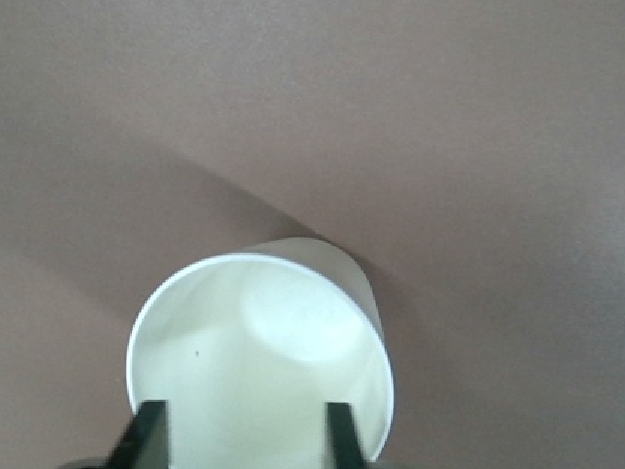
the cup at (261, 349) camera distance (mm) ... 236
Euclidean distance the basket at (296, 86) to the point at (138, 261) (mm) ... Not in view.
